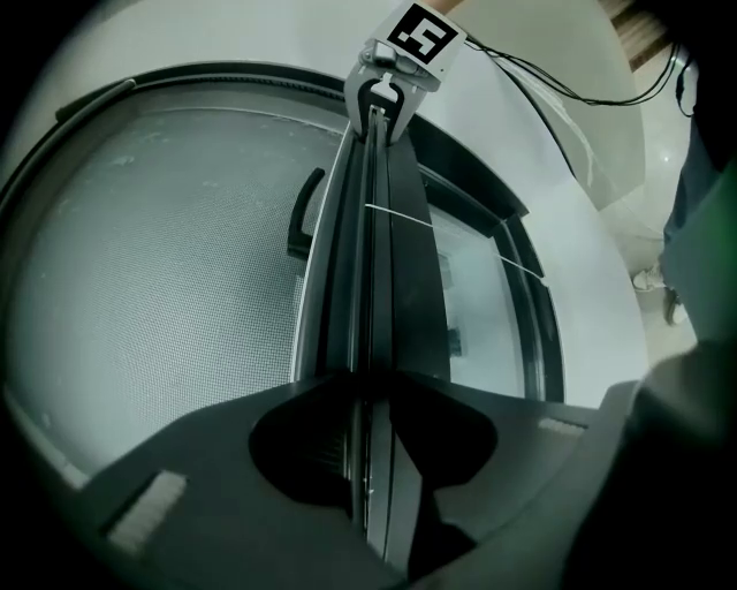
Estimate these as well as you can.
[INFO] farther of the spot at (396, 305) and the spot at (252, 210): spot at (252, 210)
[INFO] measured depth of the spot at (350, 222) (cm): 13.3
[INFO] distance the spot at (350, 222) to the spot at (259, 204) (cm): 13.7
